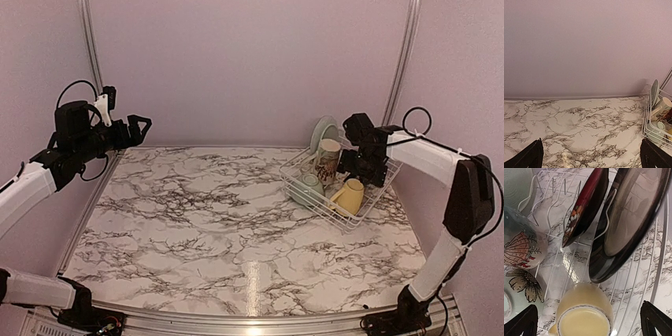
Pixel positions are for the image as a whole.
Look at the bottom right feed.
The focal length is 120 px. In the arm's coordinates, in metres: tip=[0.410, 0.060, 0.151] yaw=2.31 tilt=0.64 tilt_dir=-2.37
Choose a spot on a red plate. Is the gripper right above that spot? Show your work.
Red plate: at (585, 210)
Where the gripper would land: (588, 308)
Offset right in the image ≈ -0.003 m
Offset up in the image ≈ 0.096 m
Image right, in the arm's axes = (cos(yaw), sin(yaw)) = (cos(2.31), sin(2.31)) = (-0.674, 0.739)
Image up, in the arm's axes = (-sin(yaw), cos(yaw)) = (-0.739, -0.674)
Move = offset right × image right + offset up × image up = -0.003 × (-0.674, 0.739) + 0.096 × (-0.739, -0.674) = (-0.069, -0.067) m
Target = tip + move = (0.410, 0.060) + (-0.069, -0.067) = (0.341, -0.007) m
Distance to move = √((-0.069)² + (-0.067)²) = 0.096 m
Lined up (within 0.02 m)? 0.096 ≥ 0.02, so no
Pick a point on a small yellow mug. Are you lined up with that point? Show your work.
Small yellow mug: at (583, 319)
Where the gripper would land: (588, 308)
Offset right in the image ≈ -0.005 m
Offset up in the image ≈ -0.012 m
Image right, in the arm's axes = (cos(yaw), sin(yaw)) = (cos(2.31), sin(2.31)) = (-0.674, 0.739)
Image up, in the arm's axes = (-sin(yaw), cos(yaw)) = (-0.739, -0.674)
Move = offset right × image right + offset up × image up = -0.005 × (-0.674, 0.739) + (-0.012) × (-0.739, -0.674) = (0.012, 0.004) m
Target = tip + move = (0.410, 0.060) + (0.012, 0.004) = (0.422, 0.064) m
Distance to move = √(0.012² + 0.004²) = 0.013 m
Lined up (within 0.02 m)? 0.013 < 0.02, so yes
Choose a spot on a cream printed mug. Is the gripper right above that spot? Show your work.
Cream printed mug: at (511, 238)
Where the gripper would land: (588, 308)
Offset right in the image ≈ -0.087 m
Offset up in the image ≈ 0.071 m
Image right, in the arm's axes = (cos(yaw), sin(yaw)) = (cos(2.31), sin(2.31)) = (-0.674, 0.739)
Image up, in the arm's axes = (-sin(yaw), cos(yaw)) = (-0.739, -0.674)
Move = offset right × image right + offset up × image up = -0.087 × (-0.674, 0.739) + 0.071 × (-0.739, -0.674) = (0.006, -0.112) m
Target = tip + move = (0.410, 0.060) + (0.006, -0.112) = (0.416, -0.052) m
Distance to move = √(0.006² + (-0.112)²) = 0.112 m
Lined up (within 0.02 m)? 0.112 ≥ 0.02, so no
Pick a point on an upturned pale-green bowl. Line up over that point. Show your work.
Upturned pale-green bowl: at (508, 297)
Where the gripper would land: (588, 308)
Offset right in the image ≈ -0.124 m
Offset up in the image ≈ -0.009 m, after correcting for the viewing angle (in raw pixels, the point is above the landing spot)
Image right, in the arm's axes = (cos(yaw), sin(yaw)) = (cos(2.31), sin(2.31)) = (-0.674, 0.739)
Image up, in the arm's axes = (-sin(yaw), cos(yaw)) = (-0.739, -0.674)
Move = offset right × image right + offset up × image up = -0.124 × (-0.674, 0.739) + (-0.009) × (-0.739, -0.674) = (0.090, -0.086) m
Target = tip + move = (0.410, 0.060) + (0.090, -0.086) = (0.500, -0.026) m
Distance to move = √(0.090² + (-0.086)²) = 0.124 m
Lined up to begin with (within 0.02 m)? 0.124 ≥ 0.02, so no
